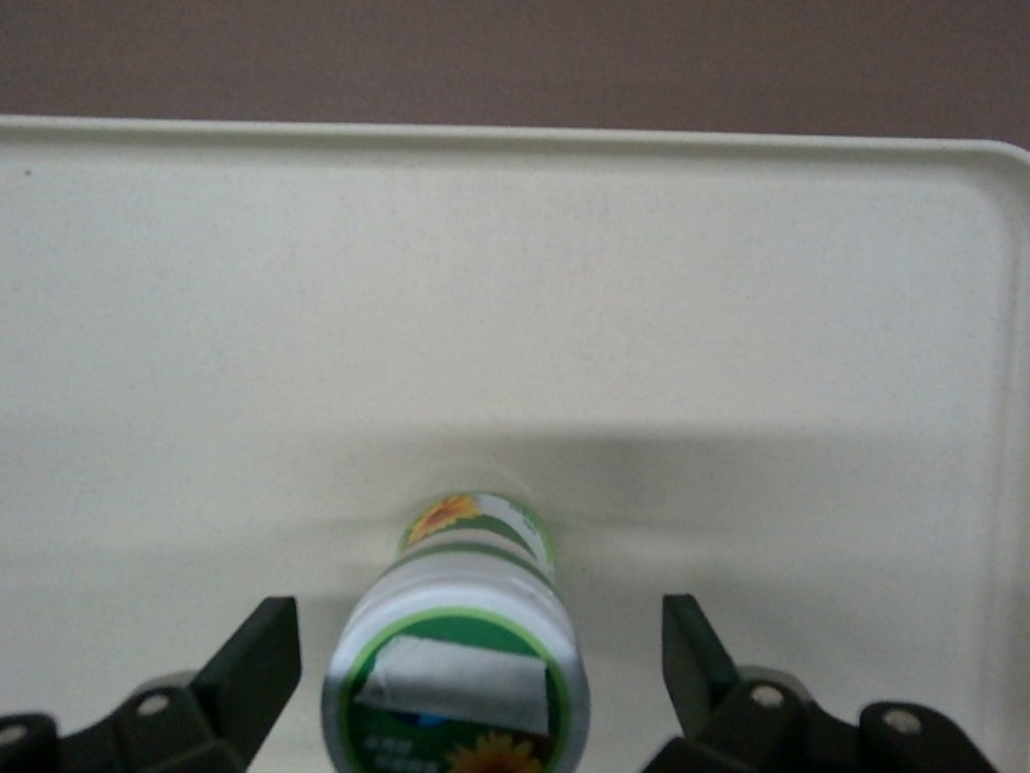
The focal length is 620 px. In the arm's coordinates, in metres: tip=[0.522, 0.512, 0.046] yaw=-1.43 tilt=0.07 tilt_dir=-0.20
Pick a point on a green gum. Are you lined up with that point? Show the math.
Green gum: at (461, 669)
Going straight down, the gripper lands at: (483, 600)
Error right in the picture ≈ -0.003 m
Error up in the picture ≈ 0.001 m
Picture right, in the arm's axes = (cos(yaw), sin(yaw)) = (cos(-1.43), sin(-1.43)) = (0.140, -0.990)
Picture up, in the arm's axes = (-sin(yaw), cos(yaw)) = (0.990, 0.140)
Move = error right * picture right + error up * picture up = -0.003 * (0.140, -0.990) + 0.001 * (0.990, 0.140) = (0.001, 0.003) m
New position = tip + move = (0.522, 0.512) + (0.001, 0.003) = (0.523, 0.515) m
Distance to move = sqrt(0.001^2 + 0.003^2) = 0.003 m
Lined up (within 0.02 m)? 0.003 < 0.02, so yes
